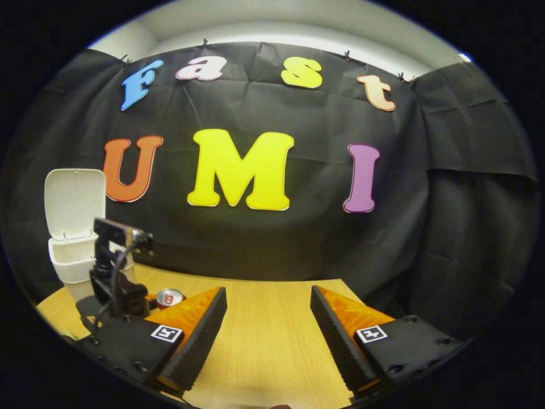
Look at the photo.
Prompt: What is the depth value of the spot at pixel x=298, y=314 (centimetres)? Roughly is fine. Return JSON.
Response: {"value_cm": 50}

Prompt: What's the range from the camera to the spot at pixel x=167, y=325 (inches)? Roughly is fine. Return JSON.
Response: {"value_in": 3}

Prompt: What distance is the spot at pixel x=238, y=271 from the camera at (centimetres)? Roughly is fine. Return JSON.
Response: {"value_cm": 69}

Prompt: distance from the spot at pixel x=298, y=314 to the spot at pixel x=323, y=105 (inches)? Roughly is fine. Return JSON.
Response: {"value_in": 36}

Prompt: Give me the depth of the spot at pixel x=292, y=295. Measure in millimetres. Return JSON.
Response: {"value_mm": 620}

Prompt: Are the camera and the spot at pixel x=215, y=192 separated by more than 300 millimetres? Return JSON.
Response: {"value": true}

